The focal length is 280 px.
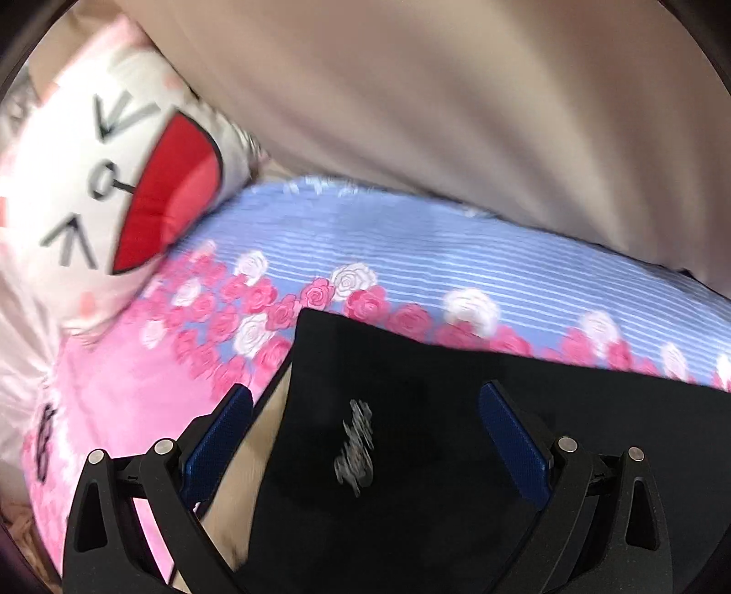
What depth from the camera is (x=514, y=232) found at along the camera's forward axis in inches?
8.01

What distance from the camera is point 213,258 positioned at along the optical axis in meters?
0.26

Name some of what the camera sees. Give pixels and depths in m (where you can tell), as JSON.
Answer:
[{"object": "silver logo", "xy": [354, 450], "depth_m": 0.136}, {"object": "white cartoon-face pillow", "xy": [114, 174]}]

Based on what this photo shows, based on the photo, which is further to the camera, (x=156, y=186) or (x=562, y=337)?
(x=156, y=186)

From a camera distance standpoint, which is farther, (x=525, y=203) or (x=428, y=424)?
(x=525, y=203)

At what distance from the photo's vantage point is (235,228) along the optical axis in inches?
10.99

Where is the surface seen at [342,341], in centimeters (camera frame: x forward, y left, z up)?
(16.2, 1.4, -1.9)

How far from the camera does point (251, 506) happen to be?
0.12 metres

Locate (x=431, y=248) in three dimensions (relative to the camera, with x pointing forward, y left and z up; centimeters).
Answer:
(21.1, -5.0, 4.6)

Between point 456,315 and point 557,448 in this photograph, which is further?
point 456,315

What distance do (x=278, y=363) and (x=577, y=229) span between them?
0.25 meters

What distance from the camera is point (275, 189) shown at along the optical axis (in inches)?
11.64

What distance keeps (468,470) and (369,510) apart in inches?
2.17

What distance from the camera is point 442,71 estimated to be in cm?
11.0

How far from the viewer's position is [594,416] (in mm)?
108

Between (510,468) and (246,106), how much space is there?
314 millimetres

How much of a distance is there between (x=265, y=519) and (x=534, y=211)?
27.7cm

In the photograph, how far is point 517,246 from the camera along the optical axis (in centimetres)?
19.6
